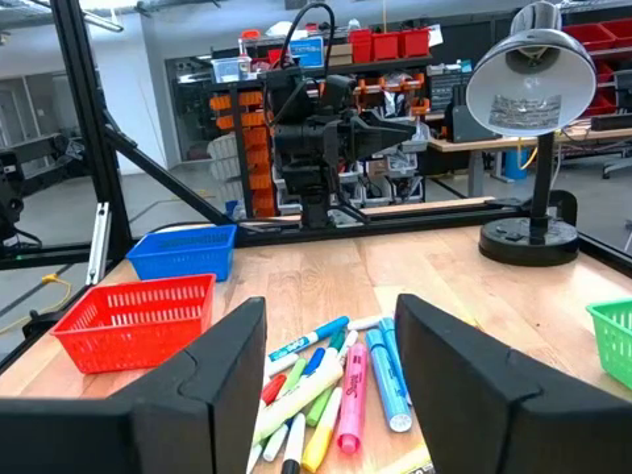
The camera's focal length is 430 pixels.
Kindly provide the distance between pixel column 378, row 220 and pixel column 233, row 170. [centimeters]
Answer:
216.1 centimeters or so.
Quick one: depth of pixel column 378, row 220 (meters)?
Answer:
Maybe 0.787 meters.
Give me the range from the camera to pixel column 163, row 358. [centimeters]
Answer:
Estimated at 41.5 centimeters.
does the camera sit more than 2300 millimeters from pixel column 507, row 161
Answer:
yes
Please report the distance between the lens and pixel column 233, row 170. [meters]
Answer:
Close to 2.802 meters.
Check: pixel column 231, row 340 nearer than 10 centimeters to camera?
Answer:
yes
